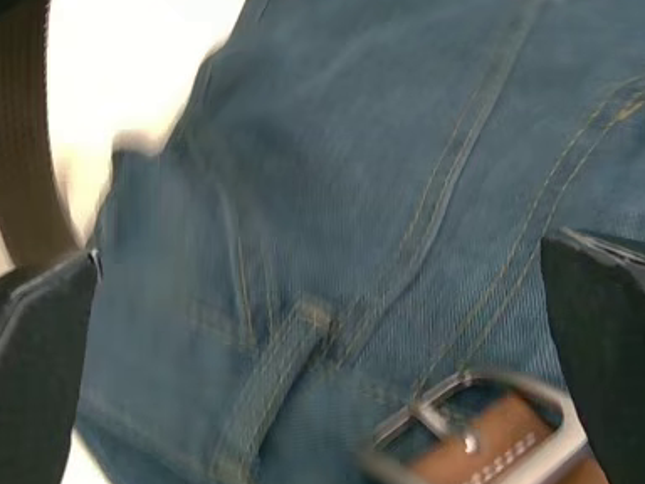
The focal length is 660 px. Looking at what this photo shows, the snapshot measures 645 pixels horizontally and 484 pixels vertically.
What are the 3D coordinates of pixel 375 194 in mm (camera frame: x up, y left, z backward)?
(17, -18, -230)

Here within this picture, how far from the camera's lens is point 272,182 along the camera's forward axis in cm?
25.2

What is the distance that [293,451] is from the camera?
18.8 cm

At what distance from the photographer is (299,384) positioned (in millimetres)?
194

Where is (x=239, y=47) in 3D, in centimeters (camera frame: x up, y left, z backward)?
(9.6, 4.1, -32.1)

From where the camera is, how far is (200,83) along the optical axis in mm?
318

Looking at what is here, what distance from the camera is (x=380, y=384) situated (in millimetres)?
183

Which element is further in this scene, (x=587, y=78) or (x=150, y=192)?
(x=150, y=192)

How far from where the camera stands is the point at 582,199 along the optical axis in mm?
194

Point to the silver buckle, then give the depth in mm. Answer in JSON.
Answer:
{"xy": [476, 442], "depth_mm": 143}

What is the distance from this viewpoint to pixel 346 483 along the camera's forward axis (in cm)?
17.5

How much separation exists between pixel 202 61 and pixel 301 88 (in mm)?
87

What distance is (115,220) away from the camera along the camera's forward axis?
11.12 inches

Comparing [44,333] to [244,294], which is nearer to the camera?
[44,333]

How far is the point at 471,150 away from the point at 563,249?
129mm

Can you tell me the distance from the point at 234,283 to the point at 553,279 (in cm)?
14.0

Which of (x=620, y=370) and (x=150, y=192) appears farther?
(x=150, y=192)

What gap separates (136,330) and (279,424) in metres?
0.07
